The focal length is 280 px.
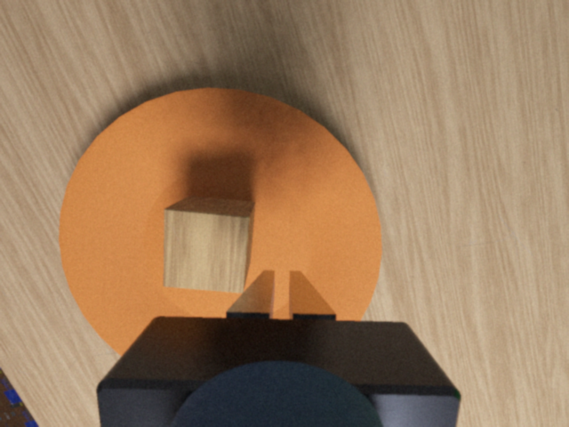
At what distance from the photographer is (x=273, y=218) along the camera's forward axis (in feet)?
0.712

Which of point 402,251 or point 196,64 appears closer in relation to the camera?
point 196,64

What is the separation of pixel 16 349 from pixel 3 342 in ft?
0.040

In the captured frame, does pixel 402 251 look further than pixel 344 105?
Yes

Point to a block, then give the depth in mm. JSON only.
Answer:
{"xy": [208, 244], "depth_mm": 168}

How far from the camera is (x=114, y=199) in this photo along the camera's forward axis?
0.202m

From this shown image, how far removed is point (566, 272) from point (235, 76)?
1.050 feet

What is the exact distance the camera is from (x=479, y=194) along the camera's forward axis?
22.1 cm

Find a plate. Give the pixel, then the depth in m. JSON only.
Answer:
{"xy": [222, 162], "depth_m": 0.206}

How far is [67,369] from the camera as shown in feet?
0.811

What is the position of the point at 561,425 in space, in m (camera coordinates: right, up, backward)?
(0.278, -0.213, -0.276)

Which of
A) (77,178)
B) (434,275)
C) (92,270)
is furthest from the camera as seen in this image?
(434,275)

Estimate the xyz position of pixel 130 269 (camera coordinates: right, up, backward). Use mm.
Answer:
(-123, -45, -219)

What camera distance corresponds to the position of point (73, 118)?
0.201 meters

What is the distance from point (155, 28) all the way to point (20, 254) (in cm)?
20.5

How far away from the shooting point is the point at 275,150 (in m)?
0.199

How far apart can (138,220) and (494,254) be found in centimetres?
29.3

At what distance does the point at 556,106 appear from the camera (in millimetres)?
208

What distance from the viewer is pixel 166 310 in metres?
0.230
